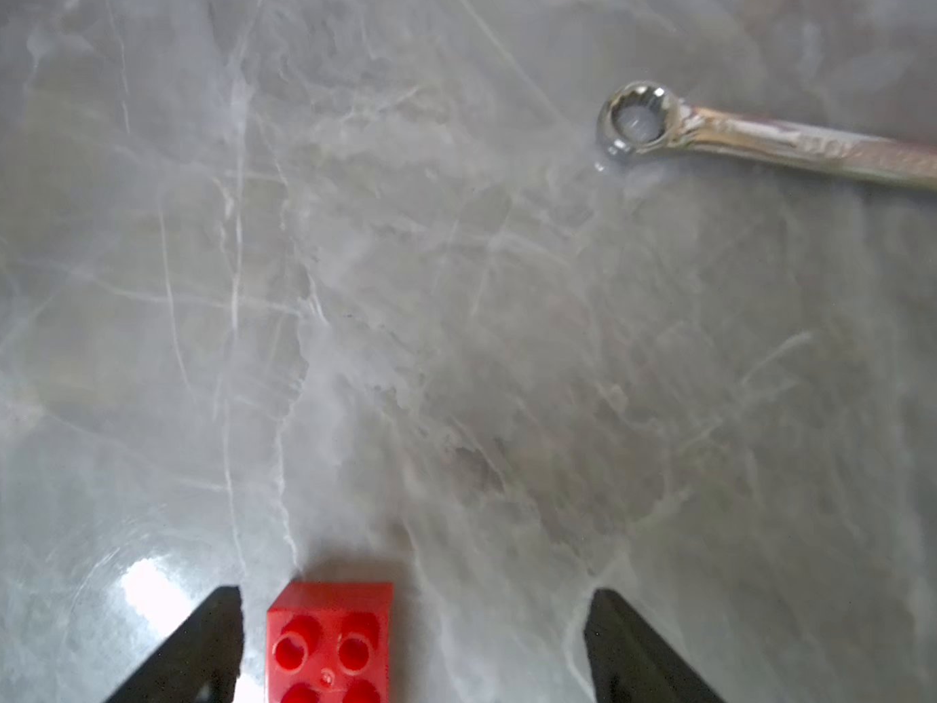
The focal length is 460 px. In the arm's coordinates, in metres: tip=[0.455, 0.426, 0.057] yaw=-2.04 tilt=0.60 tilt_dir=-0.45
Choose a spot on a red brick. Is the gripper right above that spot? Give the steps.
Red brick: at (332, 669)
Going straight down, the gripper lands at: (418, 553)
Offset right in the image ≈ -0.023 m
Offset up in the image ≈ -0.024 m
Image right, in the arm's axes = (cos(yaw), sin(yaw)) = (cos(-2.04), sin(-2.04)) = (-0.452, -0.892)
Image up, in the arm's axes = (-sin(yaw), cos(yaw)) = (0.892, -0.452)
Move = offset right · image right + offset up · image up = -0.023 · (-0.452, -0.892) + (-0.024) · (0.892, -0.452) = (-0.011, 0.031) m
New position = tip + move = (0.455, 0.426) + (-0.011, 0.031) = (0.444, 0.457) m
Length of the move = √((-0.011)² + 0.031²) = 0.033 m
Lined up (within 0.02 m)? 0.033 ≥ 0.02, so no
